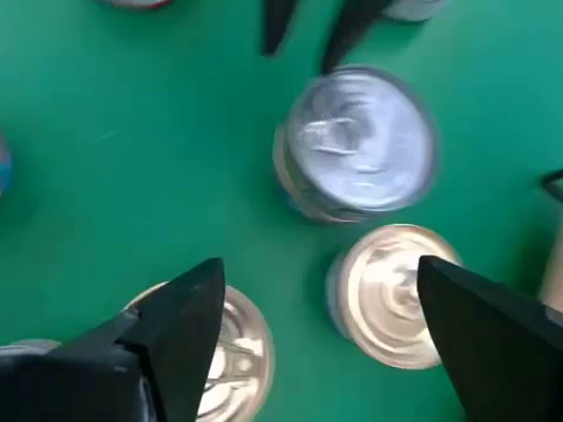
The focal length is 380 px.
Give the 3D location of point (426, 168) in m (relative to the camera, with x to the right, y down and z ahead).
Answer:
(0.079, -0.023, 0.208)

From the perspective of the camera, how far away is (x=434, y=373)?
10.83 inches

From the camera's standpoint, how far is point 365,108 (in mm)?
204

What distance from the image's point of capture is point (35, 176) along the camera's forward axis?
23.8cm

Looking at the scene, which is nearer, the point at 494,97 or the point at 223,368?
the point at 223,368

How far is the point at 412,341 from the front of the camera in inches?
9.04

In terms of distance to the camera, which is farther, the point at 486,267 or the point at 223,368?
the point at 486,267

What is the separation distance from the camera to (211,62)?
280 mm

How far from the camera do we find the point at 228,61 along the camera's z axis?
0.284m

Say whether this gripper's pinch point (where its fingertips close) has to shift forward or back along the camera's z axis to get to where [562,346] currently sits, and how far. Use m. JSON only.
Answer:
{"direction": "back", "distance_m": 0.050}

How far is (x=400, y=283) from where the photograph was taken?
0.239 metres

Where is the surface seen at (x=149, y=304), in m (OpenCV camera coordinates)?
(-0.026, 0.018, 0.076)

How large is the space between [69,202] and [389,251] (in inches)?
8.04

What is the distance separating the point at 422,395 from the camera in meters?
0.270

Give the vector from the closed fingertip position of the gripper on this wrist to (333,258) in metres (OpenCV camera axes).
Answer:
(0.027, 0.016, 0.164)

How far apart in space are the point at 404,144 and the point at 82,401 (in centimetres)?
19.4

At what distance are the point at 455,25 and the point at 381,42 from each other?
0.081m

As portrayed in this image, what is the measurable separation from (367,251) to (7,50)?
0.267 m

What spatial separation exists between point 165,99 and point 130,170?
5.7 cm

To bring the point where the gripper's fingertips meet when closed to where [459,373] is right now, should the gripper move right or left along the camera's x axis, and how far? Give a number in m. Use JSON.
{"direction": "right", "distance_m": 0.029}

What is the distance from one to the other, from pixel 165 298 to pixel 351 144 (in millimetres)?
147

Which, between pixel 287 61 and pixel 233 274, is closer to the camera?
pixel 233 274

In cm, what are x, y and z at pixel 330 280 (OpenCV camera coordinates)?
(3.4, 4.9, 26.8)

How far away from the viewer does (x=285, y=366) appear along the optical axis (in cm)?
25.2

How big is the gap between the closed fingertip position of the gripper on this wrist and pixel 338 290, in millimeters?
130

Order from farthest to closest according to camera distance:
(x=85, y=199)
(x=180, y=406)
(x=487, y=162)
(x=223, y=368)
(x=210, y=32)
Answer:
(x=487, y=162) → (x=210, y=32) → (x=85, y=199) → (x=223, y=368) → (x=180, y=406)

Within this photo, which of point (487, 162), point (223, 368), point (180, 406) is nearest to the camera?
point (180, 406)
